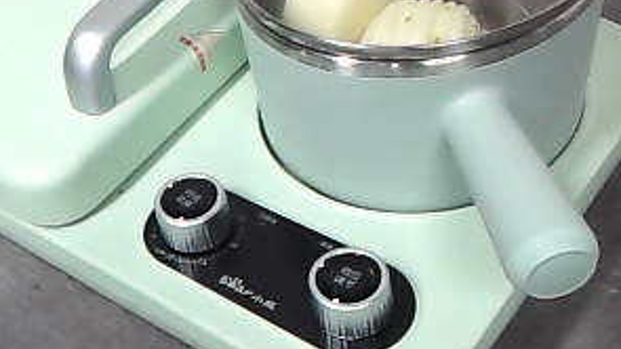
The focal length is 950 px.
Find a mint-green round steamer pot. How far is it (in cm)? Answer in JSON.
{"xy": [449, 125], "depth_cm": 37.1}
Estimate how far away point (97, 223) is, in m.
0.454
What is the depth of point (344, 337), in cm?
38.0
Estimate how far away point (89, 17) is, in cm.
45.1
